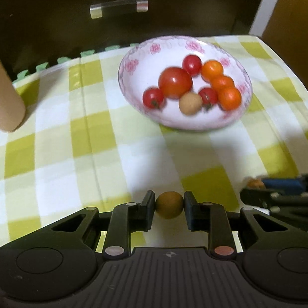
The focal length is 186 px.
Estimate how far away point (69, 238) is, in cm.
6.2
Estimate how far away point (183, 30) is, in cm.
30.1
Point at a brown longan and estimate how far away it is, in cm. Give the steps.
Pixel: (169, 204)
Endpoints: (168, 191), (170, 219)
Size in pixels = √((170 - 168)² + (219 - 191)²) = 28 px
Physical size ≈ 2.3 cm
Depth = focal length × physical size / size in pixels = 186 × 2.3 / 28 = 15.3 cm
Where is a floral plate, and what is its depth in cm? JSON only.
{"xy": [131, 67], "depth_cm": 24.2}
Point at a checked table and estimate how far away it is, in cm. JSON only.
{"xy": [54, 144], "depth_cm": 20.4}
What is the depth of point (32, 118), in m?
0.21
